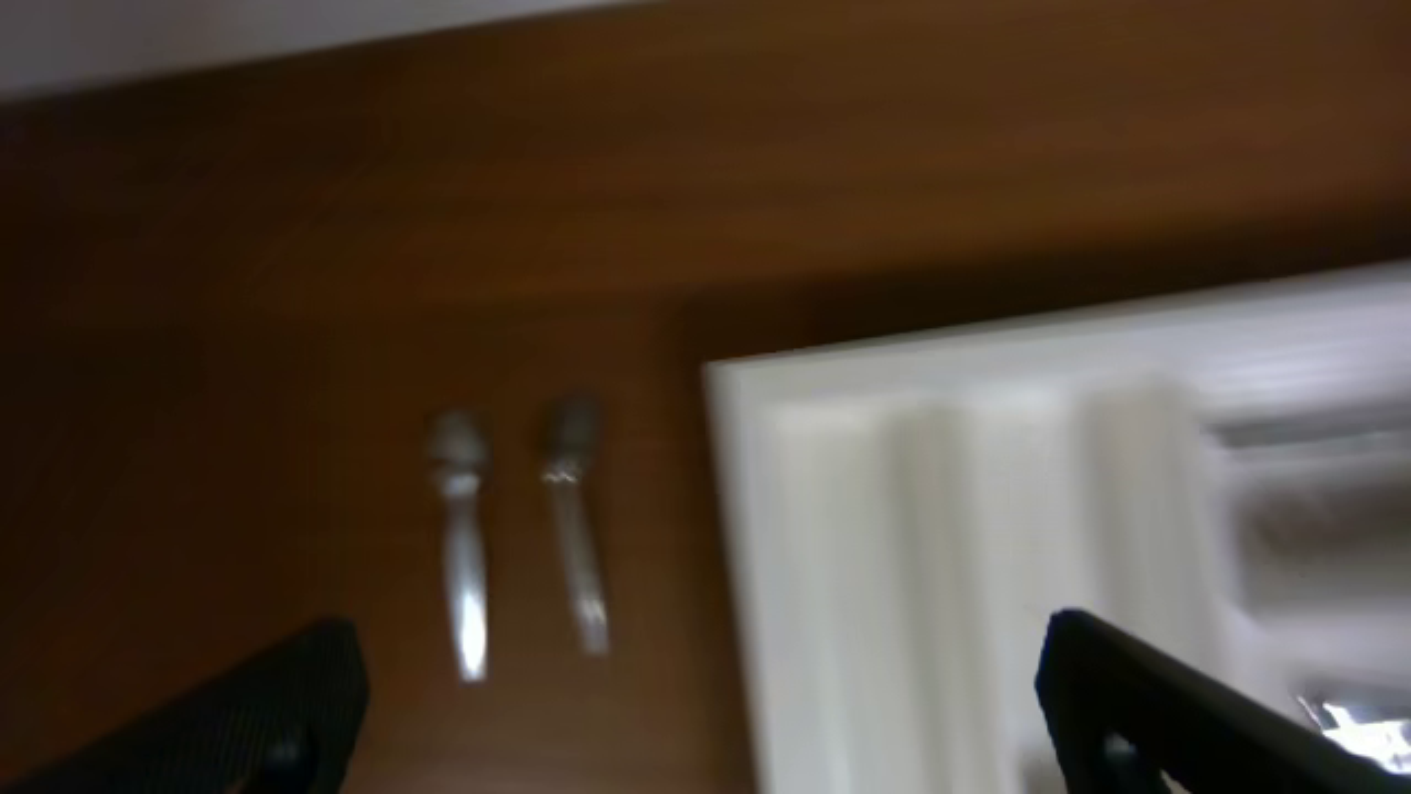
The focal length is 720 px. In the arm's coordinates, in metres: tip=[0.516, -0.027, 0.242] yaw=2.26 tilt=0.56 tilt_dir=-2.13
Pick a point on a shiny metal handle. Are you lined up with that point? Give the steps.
Shiny metal handle: pixel (565, 495)
Spot straight below the gripper: (806, 509)
Gap right in the image ≈ -0.121 m
Gap up in the image ≈ 0.004 m
Image right, in the arm's axes = (cos(yaw), sin(yaw)) = (cos(2.26), sin(2.26)) = (-0.636, 0.772)
Image up, in the arm's axes = (-sin(yaw), cos(yaw)) = (-0.772, -0.636)
Move = gap right · image right + gap up · image up = -0.121 · (-0.636, 0.772) + 0.004 · (-0.772, -0.636) = (0.074, -0.096) m
Target = tip + move = (0.516, -0.027) + (0.074, -0.096) = (0.590, -0.123) m
Distance to move = √(0.074² + (-0.096)²) = 0.121 m
Lined up (within 0.02 m)? 0.121 ≥ 0.02, so no
